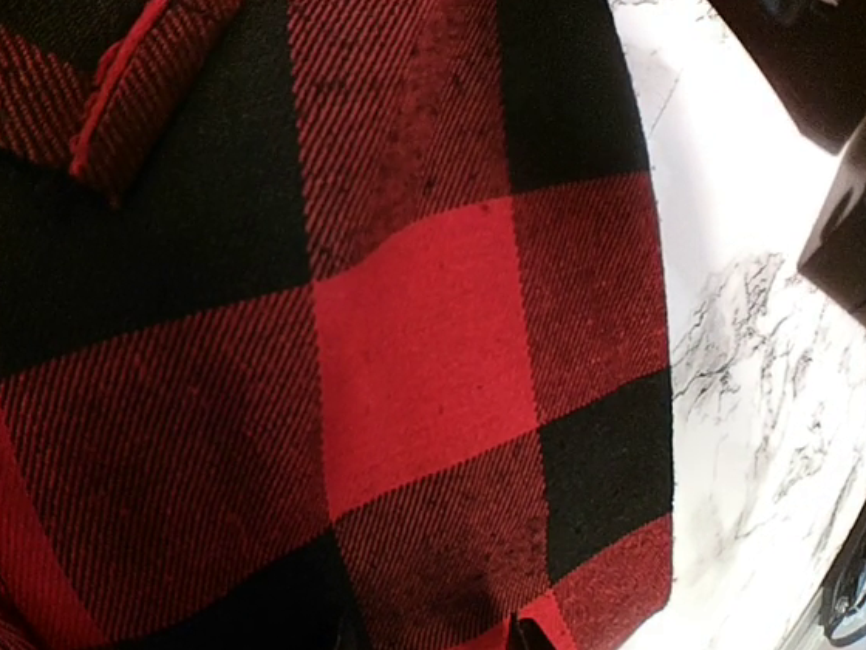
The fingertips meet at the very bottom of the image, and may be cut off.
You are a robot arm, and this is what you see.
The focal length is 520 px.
> For alignment with the plaid cloth at x=294, y=319, what lateral step should the arm take?
Left: 1.7 cm
> In the gripper frame, how far must I translate up or down so I'm aligned with the plaid cloth at x=294, y=319?
(1) up: 6.7 cm
(2) down: 6.7 cm
1
